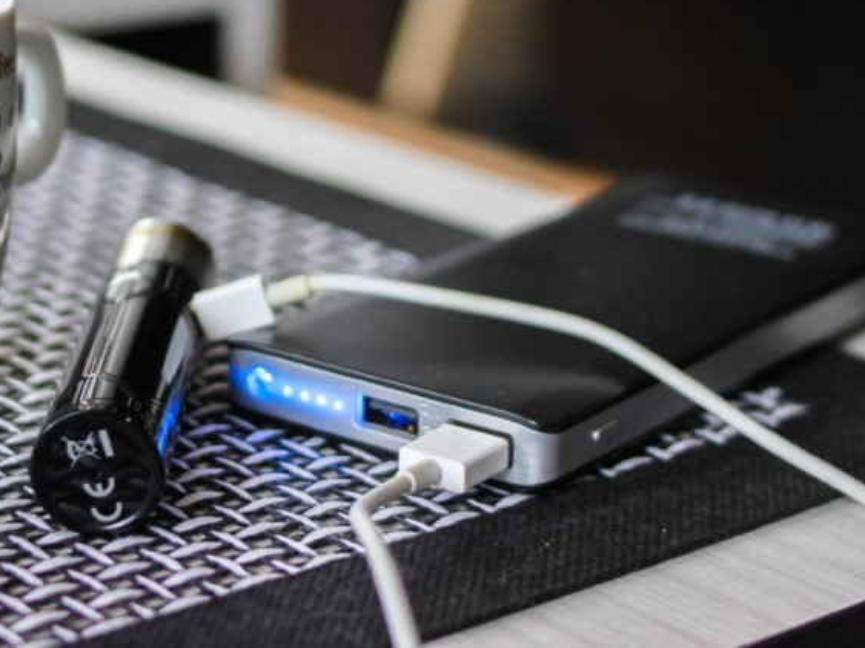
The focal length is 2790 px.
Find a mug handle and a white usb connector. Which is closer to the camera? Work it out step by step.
Mug handle: at (37, 102), depth ~ 75.9 cm
White usb connector: at (458, 456), depth ~ 67.9 cm
Depths: 67.9 < 75.9
Closer: white usb connector
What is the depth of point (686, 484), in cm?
69.9
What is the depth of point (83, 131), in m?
0.999
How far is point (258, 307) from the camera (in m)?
0.741
